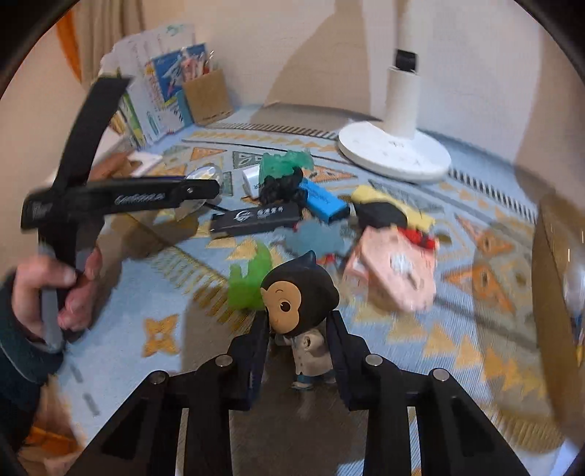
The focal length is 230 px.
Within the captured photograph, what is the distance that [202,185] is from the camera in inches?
6.87

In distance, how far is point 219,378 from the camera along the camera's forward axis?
0.218 ft

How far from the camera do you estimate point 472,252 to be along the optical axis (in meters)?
0.158

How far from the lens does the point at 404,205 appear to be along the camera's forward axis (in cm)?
18.2

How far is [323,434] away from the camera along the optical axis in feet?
0.321

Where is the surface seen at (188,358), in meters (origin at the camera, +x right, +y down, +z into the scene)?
(-0.072, 0.066, 0.130)

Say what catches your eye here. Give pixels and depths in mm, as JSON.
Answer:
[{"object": "blue stick", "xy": [324, 201], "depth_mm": 189}, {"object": "black stick", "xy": [256, 218], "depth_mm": 185}, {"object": "mat", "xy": [457, 348], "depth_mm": 115}]

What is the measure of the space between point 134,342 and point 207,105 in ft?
1.561

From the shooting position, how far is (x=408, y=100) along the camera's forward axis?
8.26 inches

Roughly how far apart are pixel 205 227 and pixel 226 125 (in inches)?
12.03

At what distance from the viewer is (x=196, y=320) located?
0.482 feet

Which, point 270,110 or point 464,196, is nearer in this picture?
point 464,196

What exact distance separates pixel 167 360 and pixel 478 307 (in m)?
0.234

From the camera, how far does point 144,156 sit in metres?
0.317

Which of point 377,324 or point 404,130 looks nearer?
point 377,324

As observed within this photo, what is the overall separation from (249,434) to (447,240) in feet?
0.696

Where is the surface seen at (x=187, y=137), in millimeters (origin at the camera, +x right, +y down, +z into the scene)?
(-222, -253, 379)

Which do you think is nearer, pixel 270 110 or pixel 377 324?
pixel 377 324
